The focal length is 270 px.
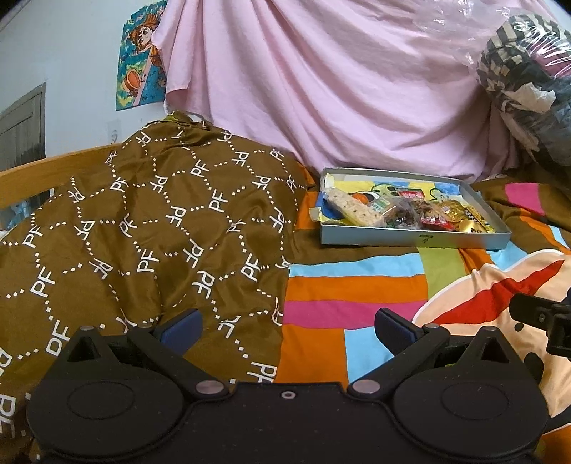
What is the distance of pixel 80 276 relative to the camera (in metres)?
0.200

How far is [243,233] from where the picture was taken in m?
0.345

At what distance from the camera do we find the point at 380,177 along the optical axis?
571 millimetres

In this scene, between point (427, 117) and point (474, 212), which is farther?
point (427, 117)

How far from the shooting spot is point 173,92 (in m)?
0.539

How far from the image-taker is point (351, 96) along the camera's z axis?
54.1 centimetres

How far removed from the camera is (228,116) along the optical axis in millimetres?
559

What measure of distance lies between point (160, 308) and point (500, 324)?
1.390 ft

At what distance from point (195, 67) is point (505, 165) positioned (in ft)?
2.765

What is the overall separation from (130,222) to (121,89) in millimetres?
631

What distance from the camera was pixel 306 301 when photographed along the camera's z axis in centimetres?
33.0

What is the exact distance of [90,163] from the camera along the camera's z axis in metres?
0.394

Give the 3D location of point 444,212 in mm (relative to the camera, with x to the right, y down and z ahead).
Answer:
(269, -59, 404)

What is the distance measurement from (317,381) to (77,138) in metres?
1.049

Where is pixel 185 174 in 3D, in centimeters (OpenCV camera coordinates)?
(-16.3, -11.4, 39.1)

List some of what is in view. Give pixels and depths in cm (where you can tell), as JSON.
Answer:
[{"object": "shallow grey box", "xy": [410, 238], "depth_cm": 37.6}, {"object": "red packet", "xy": [437, 221], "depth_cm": 38.0}, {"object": "pink sheet", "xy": [321, 89], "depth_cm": 54.6}, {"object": "long pale rice bar", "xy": [352, 207], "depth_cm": 42.0}, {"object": "wooden bed rail", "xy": [36, 178]}]

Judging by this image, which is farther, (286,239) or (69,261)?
(286,239)

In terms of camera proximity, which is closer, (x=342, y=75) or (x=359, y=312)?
(x=359, y=312)
